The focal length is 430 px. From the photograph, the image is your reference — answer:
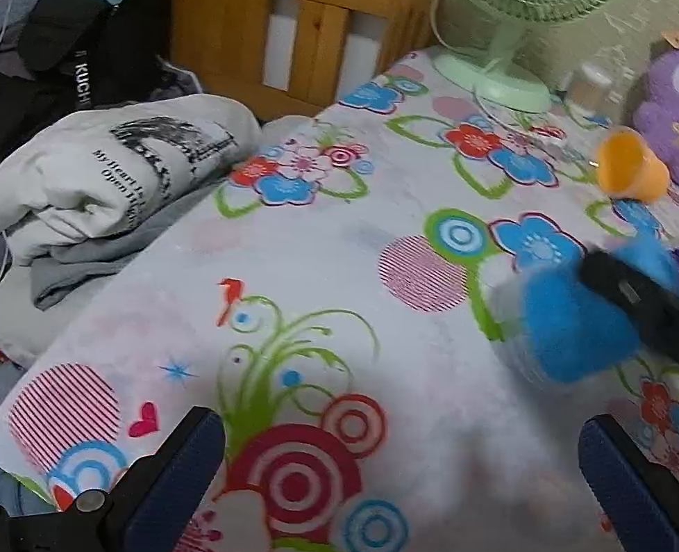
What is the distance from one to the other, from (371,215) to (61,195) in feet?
1.032

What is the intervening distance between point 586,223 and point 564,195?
3.9cm

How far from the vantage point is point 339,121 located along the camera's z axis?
0.368m

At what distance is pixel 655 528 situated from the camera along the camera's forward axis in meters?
0.057

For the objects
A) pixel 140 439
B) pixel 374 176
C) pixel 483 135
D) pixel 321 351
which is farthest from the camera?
pixel 483 135

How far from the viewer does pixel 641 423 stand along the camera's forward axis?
20.0 centimetres

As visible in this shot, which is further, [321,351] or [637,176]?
[637,176]

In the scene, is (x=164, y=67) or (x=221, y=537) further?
(x=164, y=67)

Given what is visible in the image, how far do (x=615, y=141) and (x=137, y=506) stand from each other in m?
0.481

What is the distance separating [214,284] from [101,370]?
77mm

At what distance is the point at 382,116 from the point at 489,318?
0.775 feet

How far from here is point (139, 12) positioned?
616 mm

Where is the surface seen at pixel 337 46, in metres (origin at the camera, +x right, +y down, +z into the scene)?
(-0.015, -0.392, 0.660)

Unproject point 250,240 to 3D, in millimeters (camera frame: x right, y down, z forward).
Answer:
(-53, -21, 252)

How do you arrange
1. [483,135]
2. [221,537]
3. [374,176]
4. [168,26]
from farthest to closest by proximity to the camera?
[168,26]
[483,135]
[374,176]
[221,537]

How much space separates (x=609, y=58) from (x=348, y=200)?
0.529 m

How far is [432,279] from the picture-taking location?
254 millimetres

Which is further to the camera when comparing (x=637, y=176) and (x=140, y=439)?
(x=637, y=176)

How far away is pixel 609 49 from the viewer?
0.484m

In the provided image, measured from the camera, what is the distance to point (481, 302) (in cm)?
24.7

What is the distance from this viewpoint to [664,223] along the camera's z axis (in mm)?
370

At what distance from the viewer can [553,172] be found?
1.251 ft

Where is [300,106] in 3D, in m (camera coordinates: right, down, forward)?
(-0.081, -0.321, 0.769)
